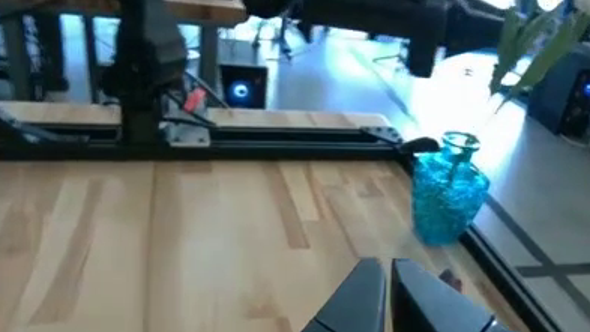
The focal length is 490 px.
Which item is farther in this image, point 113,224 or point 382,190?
point 382,190

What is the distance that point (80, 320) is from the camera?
1.357ft

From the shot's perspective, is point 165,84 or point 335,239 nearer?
point 335,239

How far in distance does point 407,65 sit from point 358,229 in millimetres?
216

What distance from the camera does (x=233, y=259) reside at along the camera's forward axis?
1.642ft

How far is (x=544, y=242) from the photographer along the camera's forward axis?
2.055 meters

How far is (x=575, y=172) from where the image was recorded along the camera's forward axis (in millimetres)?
2756

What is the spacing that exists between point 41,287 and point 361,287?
1.427ft

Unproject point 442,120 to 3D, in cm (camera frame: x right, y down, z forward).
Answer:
(98.4, -30.0, 319.9)

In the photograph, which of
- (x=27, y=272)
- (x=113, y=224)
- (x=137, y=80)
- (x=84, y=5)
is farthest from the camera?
(x=84, y=5)

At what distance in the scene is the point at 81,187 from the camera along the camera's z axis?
593 mm

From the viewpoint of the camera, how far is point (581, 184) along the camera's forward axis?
2618mm

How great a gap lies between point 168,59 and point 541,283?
68.39 inches

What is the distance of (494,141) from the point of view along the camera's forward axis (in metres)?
3.034

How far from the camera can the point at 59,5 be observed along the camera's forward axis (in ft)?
4.983

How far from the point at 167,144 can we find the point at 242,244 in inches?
8.21

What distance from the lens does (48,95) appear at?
70.81 inches

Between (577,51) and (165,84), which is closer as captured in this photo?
(165,84)

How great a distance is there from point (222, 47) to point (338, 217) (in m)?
1.926

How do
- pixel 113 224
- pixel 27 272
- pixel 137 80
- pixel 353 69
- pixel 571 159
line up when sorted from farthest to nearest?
pixel 353 69 > pixel 571 159 > pixel 137 80 > pixel 113 224 > pixel 27 272

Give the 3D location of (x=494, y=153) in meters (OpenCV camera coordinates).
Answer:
(1.214, -0.075, 2.865)

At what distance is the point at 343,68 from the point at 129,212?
142.46 inches

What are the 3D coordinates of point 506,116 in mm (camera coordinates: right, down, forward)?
(1567, -369, 3492)
